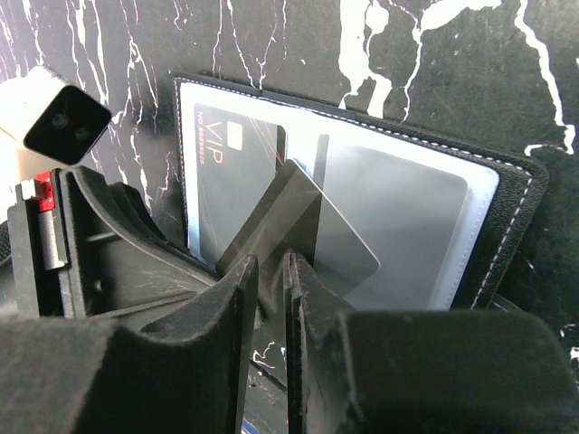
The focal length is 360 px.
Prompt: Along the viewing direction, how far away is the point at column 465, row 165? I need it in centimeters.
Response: about 9.6 cm

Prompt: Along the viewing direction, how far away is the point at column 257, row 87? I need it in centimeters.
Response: about 14.8 cm

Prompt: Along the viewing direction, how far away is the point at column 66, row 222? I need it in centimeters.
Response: about 17.0 cm

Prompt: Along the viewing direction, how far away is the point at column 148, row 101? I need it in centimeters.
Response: about 20.9 cm

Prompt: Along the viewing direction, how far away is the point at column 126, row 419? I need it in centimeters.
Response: about 3.6 cm

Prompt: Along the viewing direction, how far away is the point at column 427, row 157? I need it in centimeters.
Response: about 10.2 cm

